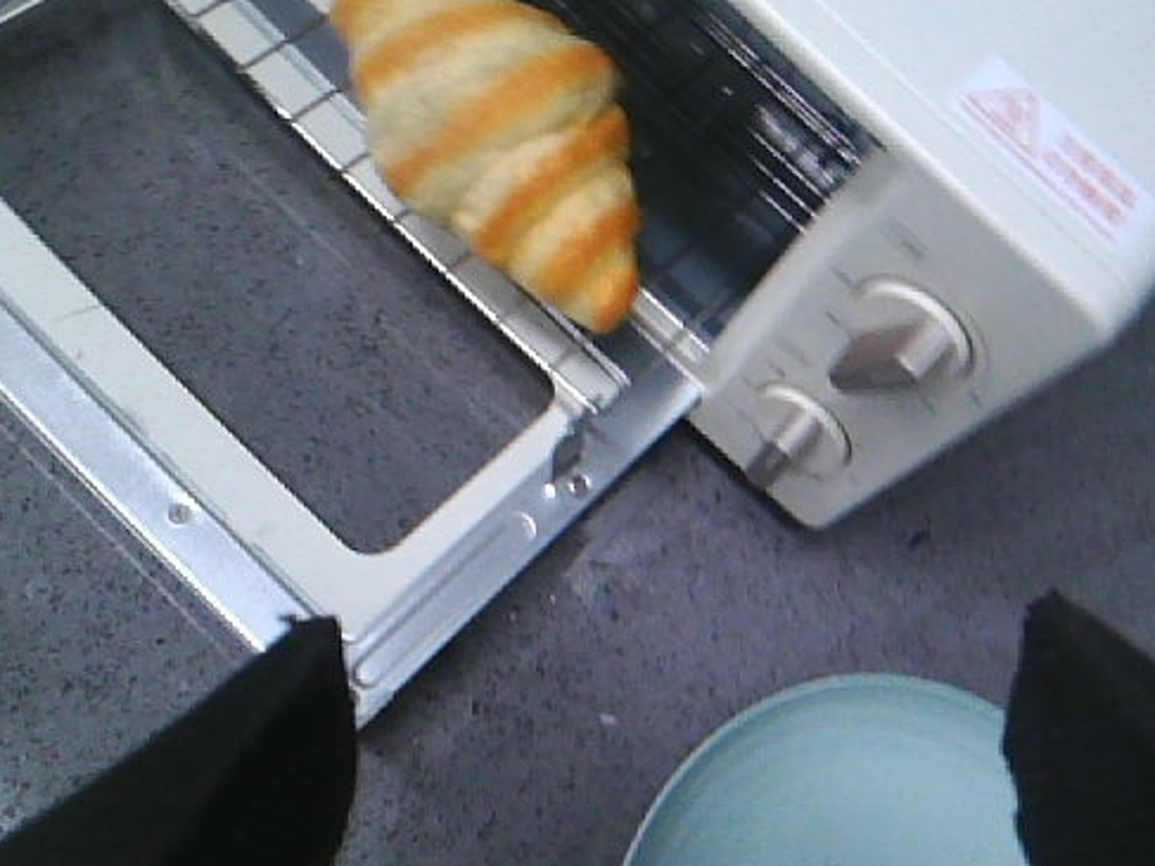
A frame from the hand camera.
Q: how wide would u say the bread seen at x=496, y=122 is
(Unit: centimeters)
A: 7.1
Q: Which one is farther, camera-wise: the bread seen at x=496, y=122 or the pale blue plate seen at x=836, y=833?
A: pale blue plate
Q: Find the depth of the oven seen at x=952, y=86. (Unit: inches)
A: 10.8
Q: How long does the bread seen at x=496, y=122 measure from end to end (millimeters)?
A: 114
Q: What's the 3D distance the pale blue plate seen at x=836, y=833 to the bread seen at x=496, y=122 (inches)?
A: 10.1
